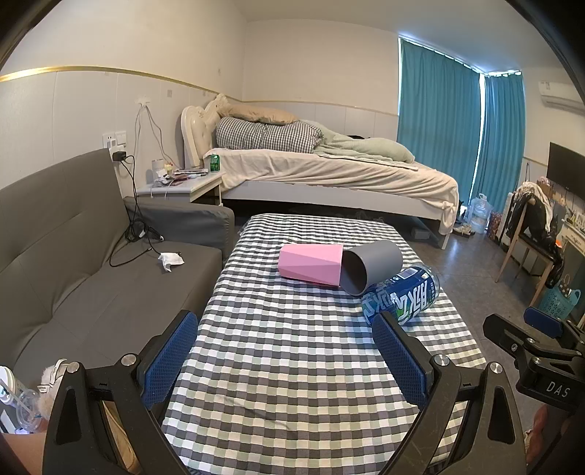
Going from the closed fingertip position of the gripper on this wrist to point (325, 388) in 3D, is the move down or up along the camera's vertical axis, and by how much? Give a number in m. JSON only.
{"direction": "down", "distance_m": 0.108}

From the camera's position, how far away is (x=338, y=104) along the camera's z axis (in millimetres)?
2411

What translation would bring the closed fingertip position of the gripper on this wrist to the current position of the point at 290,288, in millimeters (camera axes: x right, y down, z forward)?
(9, 25, 212)

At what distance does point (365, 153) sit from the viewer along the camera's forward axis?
179.8 cm

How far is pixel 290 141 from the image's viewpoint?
1526 millimetres

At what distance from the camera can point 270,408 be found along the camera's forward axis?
0.176 meters

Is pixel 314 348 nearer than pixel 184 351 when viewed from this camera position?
No

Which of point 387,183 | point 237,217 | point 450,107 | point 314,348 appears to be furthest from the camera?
point 450,107

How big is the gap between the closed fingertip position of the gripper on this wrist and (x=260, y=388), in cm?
12.5

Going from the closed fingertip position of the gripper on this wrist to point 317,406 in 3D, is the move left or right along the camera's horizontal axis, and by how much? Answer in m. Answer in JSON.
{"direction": "right", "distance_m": 0.033}

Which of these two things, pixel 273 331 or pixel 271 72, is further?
pixel 271 72

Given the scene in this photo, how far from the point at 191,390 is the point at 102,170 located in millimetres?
963

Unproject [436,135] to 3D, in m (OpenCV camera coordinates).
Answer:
(2.200, -1.655, 2.392)

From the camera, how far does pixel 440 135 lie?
7.791 ft

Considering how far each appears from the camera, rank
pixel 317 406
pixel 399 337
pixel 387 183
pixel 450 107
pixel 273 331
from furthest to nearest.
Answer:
pixel 450 107
pixel 387 183
pixel 273 331
pixel 317 406
pixel 399 337

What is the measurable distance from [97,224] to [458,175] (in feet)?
13.442

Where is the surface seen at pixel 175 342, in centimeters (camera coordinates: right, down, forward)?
(-4.7, 4.0, 8.3)

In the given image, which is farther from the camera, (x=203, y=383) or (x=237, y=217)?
(x=237, y=217)

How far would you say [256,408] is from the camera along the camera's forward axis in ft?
0.574

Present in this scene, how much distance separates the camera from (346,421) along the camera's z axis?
0.162m

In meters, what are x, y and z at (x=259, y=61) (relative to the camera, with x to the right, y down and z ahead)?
(-0.325, -2.507, 2.192)

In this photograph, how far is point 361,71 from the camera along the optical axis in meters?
2.145

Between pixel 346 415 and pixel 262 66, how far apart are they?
332.7cm

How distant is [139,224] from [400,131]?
10.335 feet

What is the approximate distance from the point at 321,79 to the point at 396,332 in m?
3.159

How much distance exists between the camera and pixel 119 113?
2.480 feet

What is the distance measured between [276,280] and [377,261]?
16.0 centimetres
